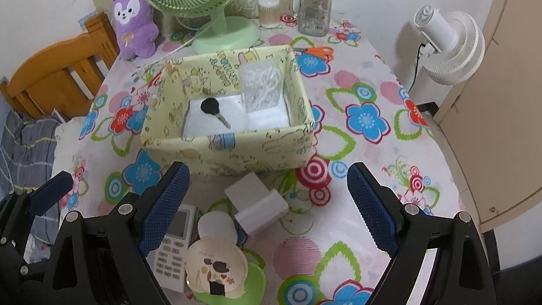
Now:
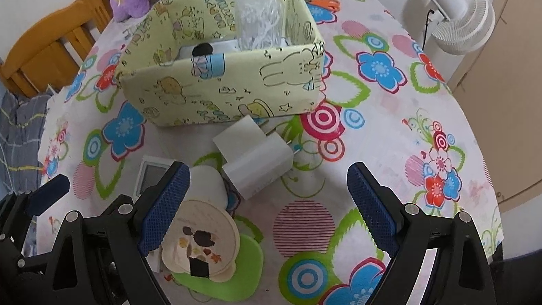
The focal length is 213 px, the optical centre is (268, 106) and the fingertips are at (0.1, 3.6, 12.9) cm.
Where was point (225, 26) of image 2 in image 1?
[230, 85]
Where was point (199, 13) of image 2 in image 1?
[206, 74]
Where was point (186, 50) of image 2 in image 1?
[194, 103]
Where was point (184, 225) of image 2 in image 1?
[205, 257]
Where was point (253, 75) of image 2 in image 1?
[257, 148]
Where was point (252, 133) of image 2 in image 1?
[256, 187]
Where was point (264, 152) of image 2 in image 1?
[266, 204]
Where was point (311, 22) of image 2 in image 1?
[304, 100]
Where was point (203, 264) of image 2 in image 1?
[220, 285]
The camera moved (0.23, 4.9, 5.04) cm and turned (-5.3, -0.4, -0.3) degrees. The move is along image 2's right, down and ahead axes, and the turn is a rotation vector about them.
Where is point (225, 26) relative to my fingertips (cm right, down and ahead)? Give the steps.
Match in image 1: (230, 85)
Lens distortion: too large to triangulate
Depth by eye ~ 29.1 cm
Right of the camera ~ -6.2 cm
Down from the camera ~ -11.6 cm
From the fingertips = (right, down, depth) - fingertips = (-6.2, -11.6, 29.1) - (0.1, 3.6, 12.9) = (-6.3, -15.2, 16.2) cm
Between the fingers? no
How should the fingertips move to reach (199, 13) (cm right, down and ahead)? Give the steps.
Match in image 1: (206, 74)
Lens distortion: too large to triangulate
Depth by eye ~ 27.0 cm
Right of the camera ~ -9.8 cm
Down from the camera ~ -13.1 cm
From the fingertips = (right, down, depth) - fingertips = (-9.8, -13.1, 27.0) - (0.1, 3.6, 12.9) = (-9.9, -16.7, 14.1) cm
Between the fingers? no
